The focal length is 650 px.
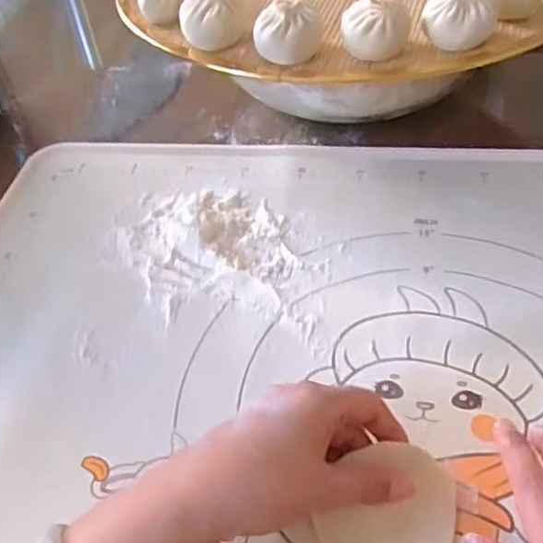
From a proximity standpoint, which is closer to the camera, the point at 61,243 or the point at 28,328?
the point at 28,328

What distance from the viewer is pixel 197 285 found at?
1.517ft

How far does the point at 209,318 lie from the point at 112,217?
0.142 metres

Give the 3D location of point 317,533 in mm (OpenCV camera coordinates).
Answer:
(23, 132, 328)

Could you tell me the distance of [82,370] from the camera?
0.422 metres

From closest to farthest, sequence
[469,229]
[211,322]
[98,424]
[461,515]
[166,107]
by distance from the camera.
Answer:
[461,515] → [98,424] → [211,322] → [469,229] → [166,107]

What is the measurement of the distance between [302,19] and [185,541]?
1.043 feet

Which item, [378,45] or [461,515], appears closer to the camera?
[461,515]

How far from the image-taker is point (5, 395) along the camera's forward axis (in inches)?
16.22

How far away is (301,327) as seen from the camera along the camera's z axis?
1.405ft

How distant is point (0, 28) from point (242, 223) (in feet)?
1.618

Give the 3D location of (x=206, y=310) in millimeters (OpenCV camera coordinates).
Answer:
(-45, 27, 445)

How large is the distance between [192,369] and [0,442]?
0.123 m

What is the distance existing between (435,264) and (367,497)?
0.203 meters

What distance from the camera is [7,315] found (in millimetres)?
461

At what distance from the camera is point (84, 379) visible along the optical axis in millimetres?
417

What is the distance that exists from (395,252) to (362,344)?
0.090 metres

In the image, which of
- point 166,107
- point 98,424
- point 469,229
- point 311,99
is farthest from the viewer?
point 166,107

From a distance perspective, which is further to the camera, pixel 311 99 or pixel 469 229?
pixel 311 99

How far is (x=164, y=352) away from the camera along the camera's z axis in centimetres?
42.7

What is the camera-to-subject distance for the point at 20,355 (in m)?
0.432

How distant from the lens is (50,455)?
384 mm

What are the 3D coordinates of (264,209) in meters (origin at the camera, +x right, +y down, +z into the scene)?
(-0.006, -0.049, 0.515)
